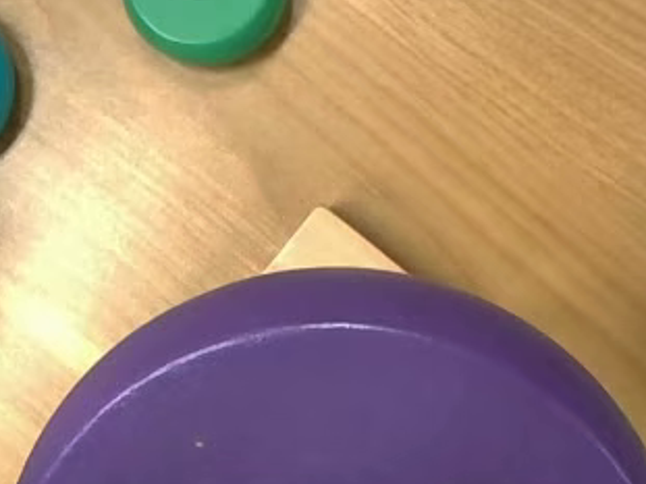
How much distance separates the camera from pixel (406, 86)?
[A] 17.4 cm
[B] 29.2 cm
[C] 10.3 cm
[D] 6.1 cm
B
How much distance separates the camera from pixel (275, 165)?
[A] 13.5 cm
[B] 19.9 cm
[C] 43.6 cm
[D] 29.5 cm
D
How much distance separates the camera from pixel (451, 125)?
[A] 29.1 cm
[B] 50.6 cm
A
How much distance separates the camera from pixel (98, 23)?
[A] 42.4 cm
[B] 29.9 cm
B
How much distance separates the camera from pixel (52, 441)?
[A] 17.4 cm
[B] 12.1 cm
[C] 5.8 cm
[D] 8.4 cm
D
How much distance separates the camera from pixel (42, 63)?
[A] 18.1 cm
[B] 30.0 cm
B
